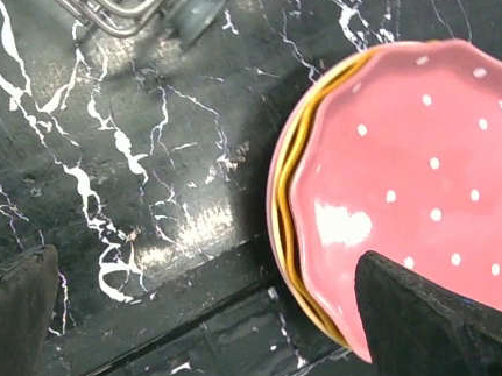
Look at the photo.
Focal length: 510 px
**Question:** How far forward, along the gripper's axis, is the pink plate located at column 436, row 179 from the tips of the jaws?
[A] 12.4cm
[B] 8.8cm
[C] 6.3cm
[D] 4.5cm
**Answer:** [A] 12.4cm

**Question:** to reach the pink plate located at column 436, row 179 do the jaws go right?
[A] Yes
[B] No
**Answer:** [A] Yes

